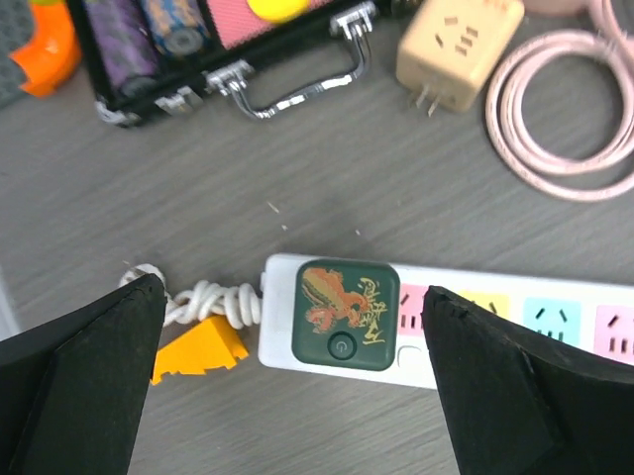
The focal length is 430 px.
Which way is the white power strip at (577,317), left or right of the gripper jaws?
Right
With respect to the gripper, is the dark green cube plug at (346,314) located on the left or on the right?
Right
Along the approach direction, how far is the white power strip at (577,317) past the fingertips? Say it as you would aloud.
Two inches
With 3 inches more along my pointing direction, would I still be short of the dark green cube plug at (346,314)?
No
